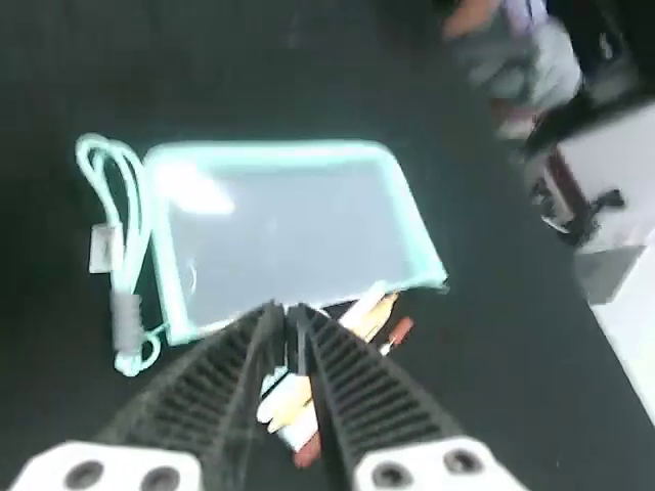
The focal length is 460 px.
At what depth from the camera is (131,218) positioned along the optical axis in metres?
0.311

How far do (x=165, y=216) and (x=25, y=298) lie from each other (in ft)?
0.318

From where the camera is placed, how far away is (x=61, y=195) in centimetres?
29.7

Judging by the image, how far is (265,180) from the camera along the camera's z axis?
1.214ft

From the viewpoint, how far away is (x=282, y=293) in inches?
14.03

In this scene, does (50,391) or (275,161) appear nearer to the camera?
(50,391)

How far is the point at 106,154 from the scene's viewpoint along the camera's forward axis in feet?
1.034

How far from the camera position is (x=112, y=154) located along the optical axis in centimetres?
31.4

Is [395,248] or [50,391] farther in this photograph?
[395,248]

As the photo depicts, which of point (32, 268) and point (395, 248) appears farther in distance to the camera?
point (395, 248)

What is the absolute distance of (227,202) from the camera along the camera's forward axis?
0.351 metres

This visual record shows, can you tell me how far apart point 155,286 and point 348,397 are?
249mm

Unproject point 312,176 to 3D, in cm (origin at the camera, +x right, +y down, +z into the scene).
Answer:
(-2.0, -5.9, 39.1)

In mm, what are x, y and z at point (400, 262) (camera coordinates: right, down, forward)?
(58, 15, 417)

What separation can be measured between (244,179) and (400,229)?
15.1cm

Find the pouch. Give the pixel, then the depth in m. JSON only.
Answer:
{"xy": [277, 231], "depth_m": 0.366}

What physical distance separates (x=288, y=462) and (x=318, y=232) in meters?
0.174

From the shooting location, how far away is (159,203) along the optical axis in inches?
12.78

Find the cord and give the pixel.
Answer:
(114, 220)
